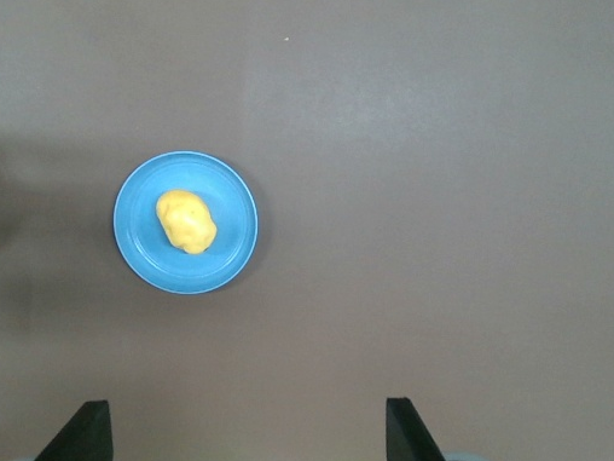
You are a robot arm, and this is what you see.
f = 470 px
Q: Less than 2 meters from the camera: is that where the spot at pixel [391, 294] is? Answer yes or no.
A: yes
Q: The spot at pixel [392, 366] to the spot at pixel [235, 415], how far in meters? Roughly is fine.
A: about 0.25 meters
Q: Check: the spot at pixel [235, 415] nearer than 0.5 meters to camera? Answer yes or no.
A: no
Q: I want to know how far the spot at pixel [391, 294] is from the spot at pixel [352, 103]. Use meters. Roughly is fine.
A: about 0.28 meters
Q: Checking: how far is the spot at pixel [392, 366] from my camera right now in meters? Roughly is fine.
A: about 0.71 meters
